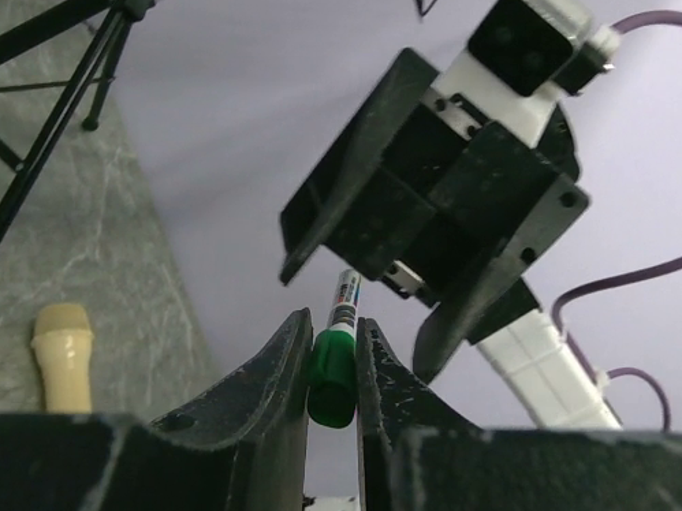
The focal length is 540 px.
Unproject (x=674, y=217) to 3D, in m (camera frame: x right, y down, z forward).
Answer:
(0.495, -0.056, 0.774)

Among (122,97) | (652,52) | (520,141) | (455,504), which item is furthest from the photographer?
(122,97)

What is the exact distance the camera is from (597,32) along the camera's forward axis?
234 millimetres

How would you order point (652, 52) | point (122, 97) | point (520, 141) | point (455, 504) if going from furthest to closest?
point (122, 97) → point (652, 52) → point (520, 141) → point (455, 504)

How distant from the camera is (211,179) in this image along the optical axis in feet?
2.756

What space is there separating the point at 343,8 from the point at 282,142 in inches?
8.72

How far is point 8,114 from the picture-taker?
1.904 feet

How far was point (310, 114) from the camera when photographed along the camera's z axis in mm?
816

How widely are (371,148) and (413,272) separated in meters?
0.081

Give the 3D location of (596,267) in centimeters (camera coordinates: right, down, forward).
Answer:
(38.4, 1.8, 78.9)

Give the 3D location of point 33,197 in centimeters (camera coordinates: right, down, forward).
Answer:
(-32.1, -6.0, 56.5)

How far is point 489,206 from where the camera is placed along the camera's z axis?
0.257 metres

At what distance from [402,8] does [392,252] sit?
0.645 meters

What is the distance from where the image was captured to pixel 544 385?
398 mm

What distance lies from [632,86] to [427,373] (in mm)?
760

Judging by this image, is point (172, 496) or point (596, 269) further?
point (596, 269)

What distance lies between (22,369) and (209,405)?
463 mm

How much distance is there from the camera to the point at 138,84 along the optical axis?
86.0 centimetres

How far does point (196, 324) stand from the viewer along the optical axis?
79.5 centimetres

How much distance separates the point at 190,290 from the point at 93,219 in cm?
20.2

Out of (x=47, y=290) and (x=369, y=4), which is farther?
(x=369, y=4)

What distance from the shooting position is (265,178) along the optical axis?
826 millimetres
